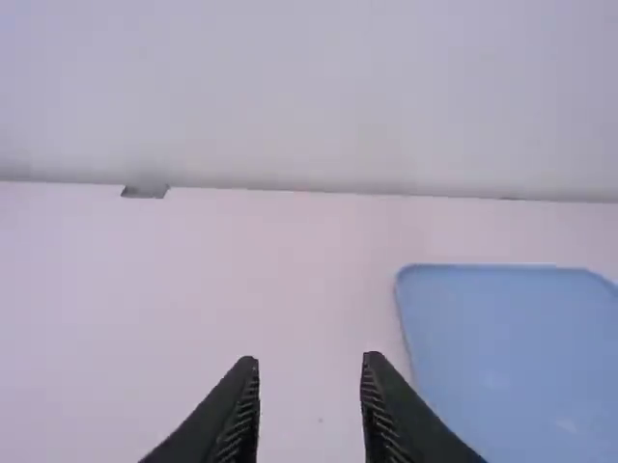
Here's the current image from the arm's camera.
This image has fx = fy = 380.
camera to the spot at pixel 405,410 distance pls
6.8 cm.
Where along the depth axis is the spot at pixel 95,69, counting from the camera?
49.7 cm.
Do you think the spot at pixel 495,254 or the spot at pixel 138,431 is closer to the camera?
The spot at pixel 138,431.
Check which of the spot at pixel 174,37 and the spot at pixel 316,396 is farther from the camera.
The spot at pixel 174,37.
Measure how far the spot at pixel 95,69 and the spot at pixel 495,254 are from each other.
58.5 cm.
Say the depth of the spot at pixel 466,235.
52.8 cm.
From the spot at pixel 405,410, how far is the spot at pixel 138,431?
32.4 cm.
